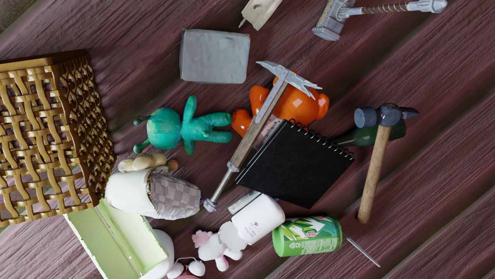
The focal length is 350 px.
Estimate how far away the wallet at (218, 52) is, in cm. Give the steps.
Edges: (179, 56), (248, 56)
True span ≈ 13.1 cm
Span in the image = 248 − 179 = 69 px
Distance = focal length × true span / span in the image = 350 × 13.1 / 69 = 66.4 cm
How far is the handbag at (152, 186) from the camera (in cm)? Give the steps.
Edges: (105, 189), (200, 189)
True span ≈ 18.4 cm
Span in the image = 200 − 105 = 95 px
Distance = focal length × true span / span in the image = 350 × 18.4 / 95 = 67.8 cm
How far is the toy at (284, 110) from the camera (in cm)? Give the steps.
Edges: (234, 130), (315, 90)
True span ≈ 18.6 cm
Span in the image = √((315 − 234)² + (130 − 90)²) = 90 px
Distance = focal length × true span / span in the image = 350 × 18.6 / 90 = 72.3 cm
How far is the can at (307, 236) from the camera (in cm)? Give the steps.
Edges: (272, 238), (342, 231)
True span ≈ 16.2 cm
Span in the image = √((342 − 272)² + (238 − 231)²) = 70 px
Distance = focal length × true span / span in the image = 350 × 16.2 / 70 = 81.0 cm
